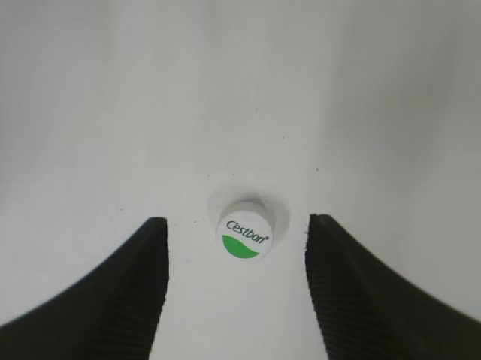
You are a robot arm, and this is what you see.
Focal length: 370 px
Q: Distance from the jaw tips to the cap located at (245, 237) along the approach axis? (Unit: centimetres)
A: 2.9 centimetres.
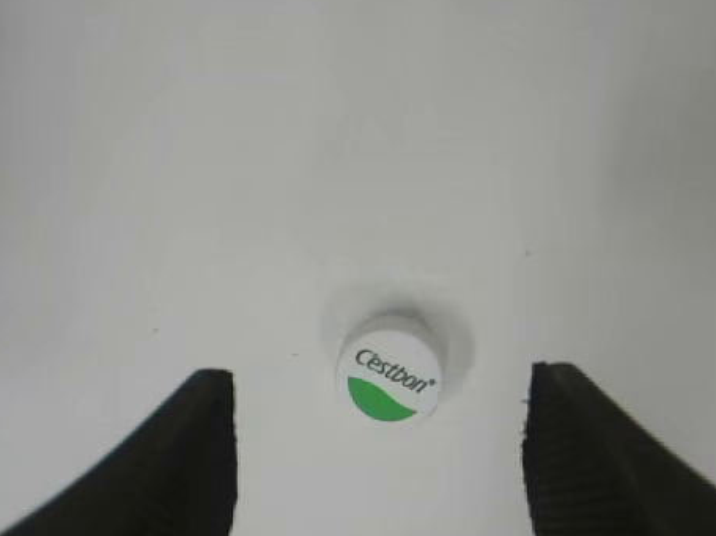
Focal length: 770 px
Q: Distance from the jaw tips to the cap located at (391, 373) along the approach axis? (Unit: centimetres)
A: 4.9 centimetres.
